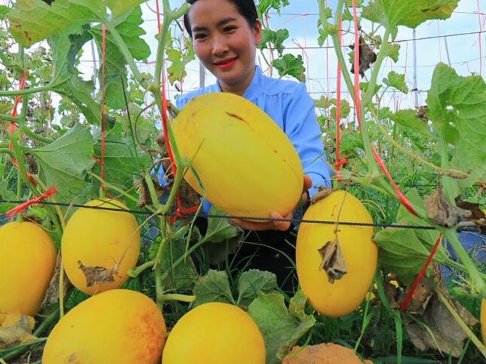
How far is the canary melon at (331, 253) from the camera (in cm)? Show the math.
Opposite edges: (336, 190), (336, 317)
Physical size ≈ 22.9 cm
Apparent size = 317 - 190 = 127 px
Focal length ≈ 480 px
Depth = focal length * physical size / apparent size = 480 * 22.9 / 127 = 86.6 cm
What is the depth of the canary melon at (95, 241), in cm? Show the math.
Opposite edges: (95, 199), (95, 294)
Physical size ≈ 18.4 cm
Apparent size = 294 - 199 = 95 px
Depth = focal length * physical size / apparent size = 480 * 18.4 / 95 = 93.0 cm
